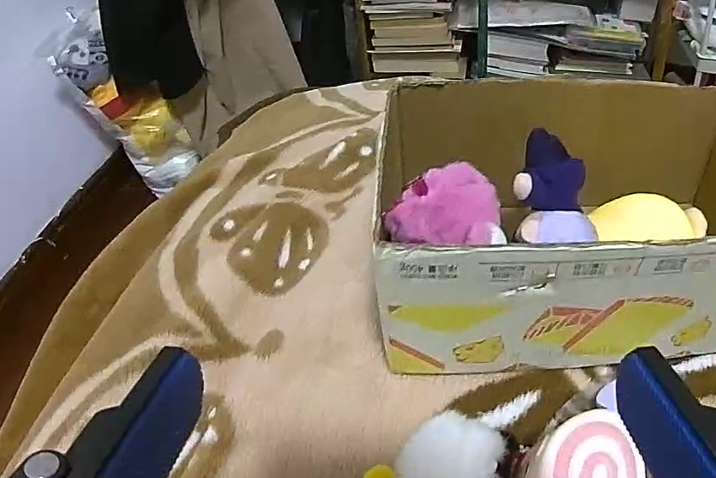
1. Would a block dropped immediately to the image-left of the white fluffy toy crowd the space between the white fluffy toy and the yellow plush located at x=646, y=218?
no
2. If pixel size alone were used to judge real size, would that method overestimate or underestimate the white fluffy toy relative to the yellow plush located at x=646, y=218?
overestimate
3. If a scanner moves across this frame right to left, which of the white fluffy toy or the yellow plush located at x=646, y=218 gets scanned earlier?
the yellow plush
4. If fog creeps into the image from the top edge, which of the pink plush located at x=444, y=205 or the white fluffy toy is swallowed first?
the pink plush
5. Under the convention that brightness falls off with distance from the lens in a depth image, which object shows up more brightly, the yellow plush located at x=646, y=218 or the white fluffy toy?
the white fluffy toy
